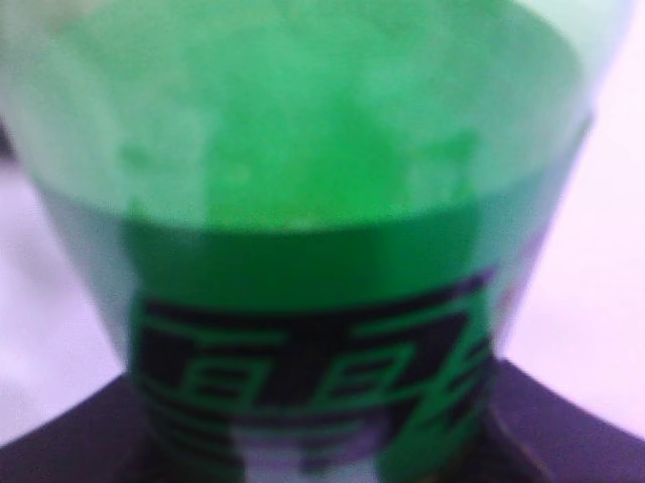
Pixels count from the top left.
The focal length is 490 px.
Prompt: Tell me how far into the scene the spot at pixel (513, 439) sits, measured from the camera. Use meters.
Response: 0.063 m

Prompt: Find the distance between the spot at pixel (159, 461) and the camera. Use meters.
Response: 0.065 m

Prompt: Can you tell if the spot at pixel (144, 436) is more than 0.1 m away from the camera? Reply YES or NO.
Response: NO

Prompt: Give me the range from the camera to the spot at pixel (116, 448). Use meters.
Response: 0.062 m

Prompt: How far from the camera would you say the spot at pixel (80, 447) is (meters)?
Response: 0.062 m

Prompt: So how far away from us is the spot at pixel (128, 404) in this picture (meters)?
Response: 0.074 m

